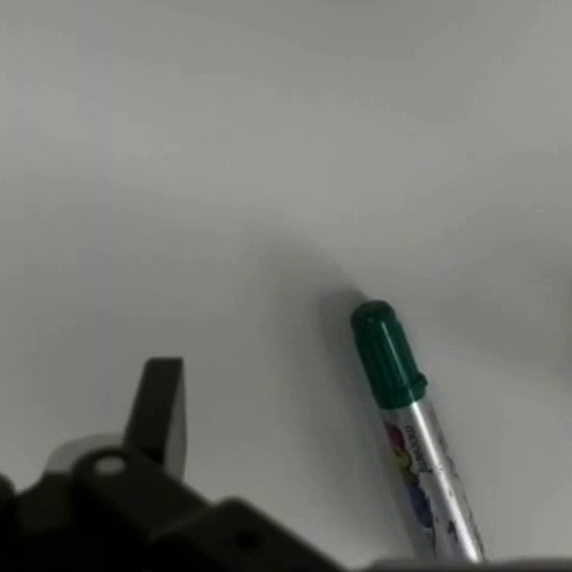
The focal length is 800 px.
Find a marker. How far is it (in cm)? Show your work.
Position in the image: (445, 525)
Opposite edges: (389, 443), (439, 426)
Span in pixels = sqrt((439 - 389)^2 + (443 - 426)^2) = 53 px
Actual span: about 1.7 cm
Depth = focal length * actual span / span in pixels = 800 * 1.7 / 53 = 25.7 cm
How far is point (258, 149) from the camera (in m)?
0.246
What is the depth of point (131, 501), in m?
0.107
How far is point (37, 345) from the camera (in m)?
0.262
